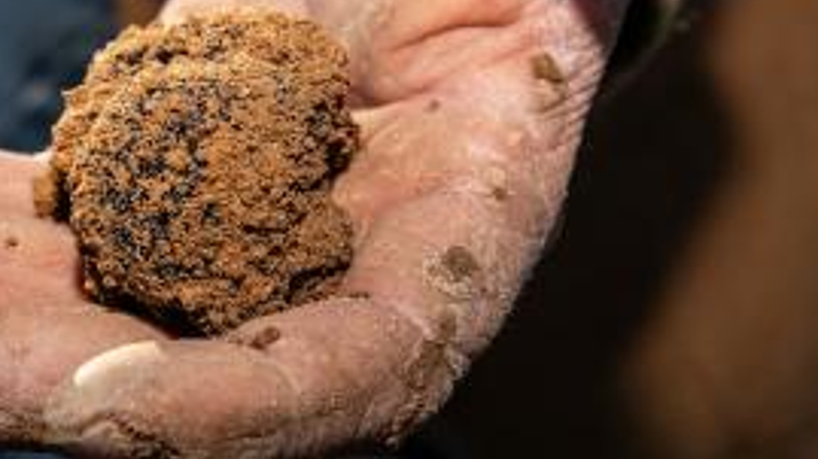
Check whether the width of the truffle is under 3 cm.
no

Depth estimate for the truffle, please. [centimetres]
roughly 32.6 cm

